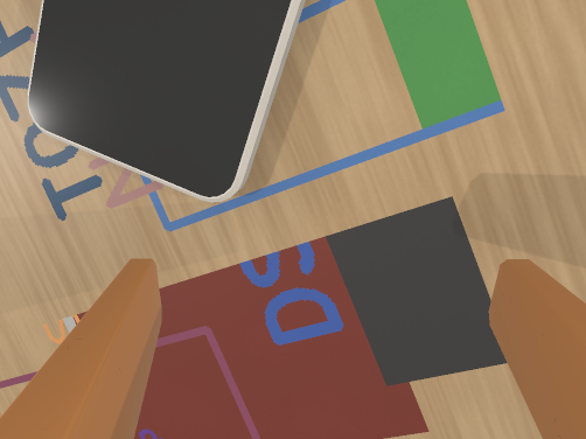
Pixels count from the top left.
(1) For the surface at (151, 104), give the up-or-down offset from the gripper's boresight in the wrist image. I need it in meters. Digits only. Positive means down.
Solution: -0.019
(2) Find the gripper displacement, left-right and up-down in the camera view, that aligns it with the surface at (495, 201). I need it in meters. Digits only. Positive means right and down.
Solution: +0.048, +0.000
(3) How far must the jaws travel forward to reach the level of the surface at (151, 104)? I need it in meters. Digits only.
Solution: 0.058
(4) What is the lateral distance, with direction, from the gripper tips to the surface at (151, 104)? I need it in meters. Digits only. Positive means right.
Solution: -0.045
